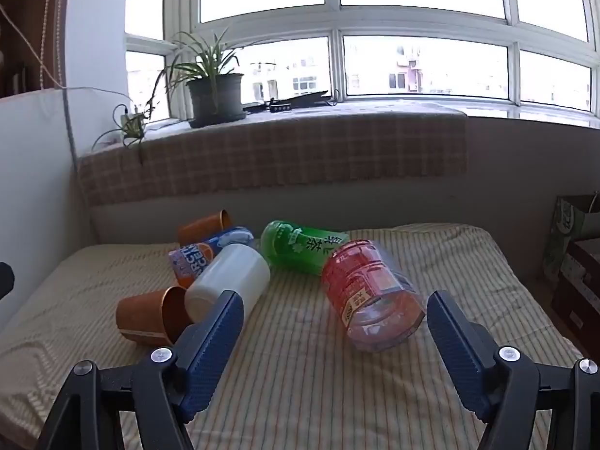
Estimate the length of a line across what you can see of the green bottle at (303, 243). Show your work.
Physical size: about 5.9 cm
Edge pixels: (298, 271), (307, 227)
Size in the image = sqrt((307 - 298)^2 + (271 - 227)^2) = 45 px
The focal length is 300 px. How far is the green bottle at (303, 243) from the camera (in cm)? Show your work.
Distance = focal length * physical size / size in the image = 300 * 5.9 / 45 = 39.3 cm
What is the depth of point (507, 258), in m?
0.683
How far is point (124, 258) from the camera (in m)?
0.463
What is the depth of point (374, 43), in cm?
116.2
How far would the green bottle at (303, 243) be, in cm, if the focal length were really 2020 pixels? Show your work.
Distance = focal length * physical size / size in the image = 2020 * 5.9 / 45 = 264.8 cm
